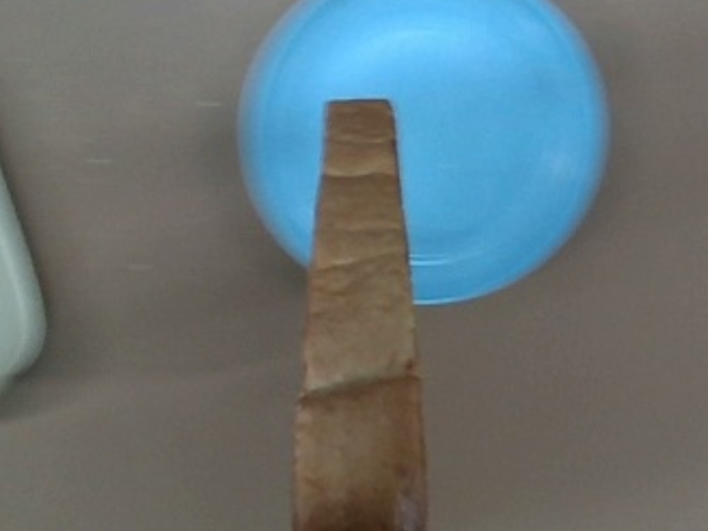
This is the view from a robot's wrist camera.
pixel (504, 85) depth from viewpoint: 18.5 in
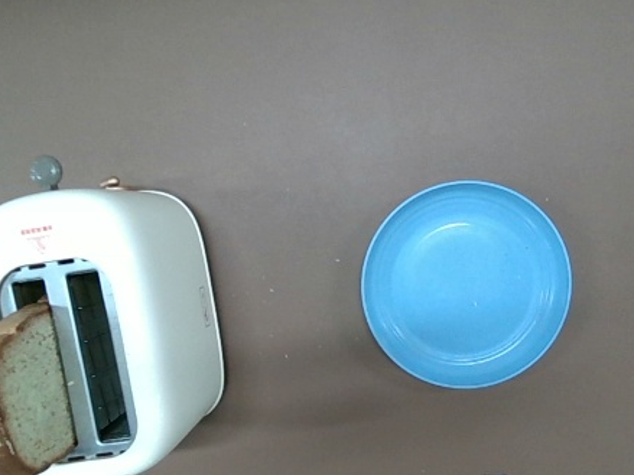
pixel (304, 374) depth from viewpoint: 22.1 in
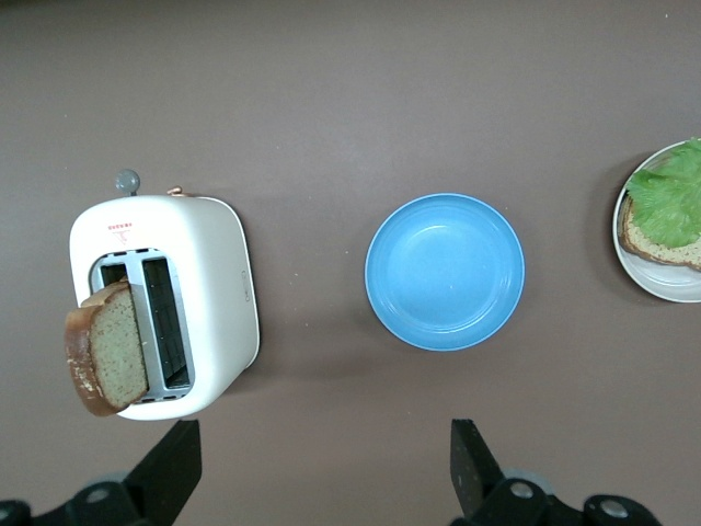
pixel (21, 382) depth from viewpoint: 23.3 in
